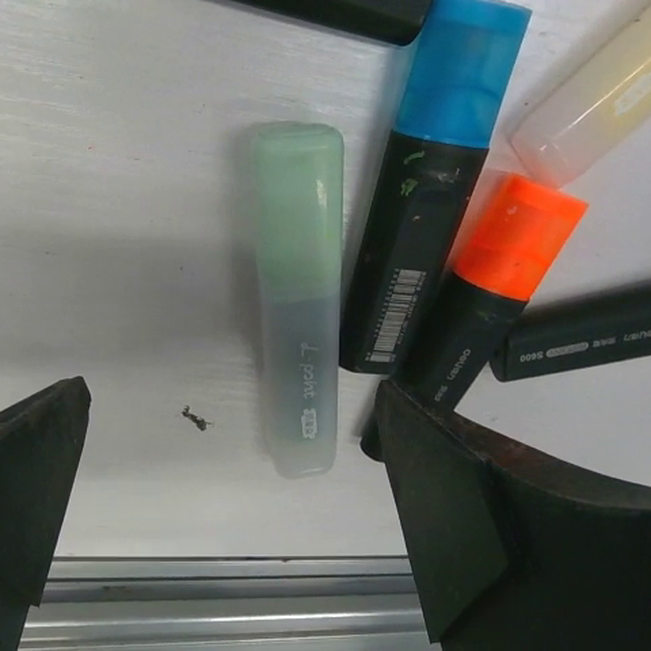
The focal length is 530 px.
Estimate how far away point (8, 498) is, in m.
0.10
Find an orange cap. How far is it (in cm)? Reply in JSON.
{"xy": [524, 229], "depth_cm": 15.0}
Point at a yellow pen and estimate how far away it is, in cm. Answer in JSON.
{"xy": [629, 80], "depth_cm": 13.4}
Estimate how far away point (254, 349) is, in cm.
17.3
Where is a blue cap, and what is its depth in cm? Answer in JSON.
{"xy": [469, 44], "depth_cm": 12.5}
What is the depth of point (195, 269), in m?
0.16
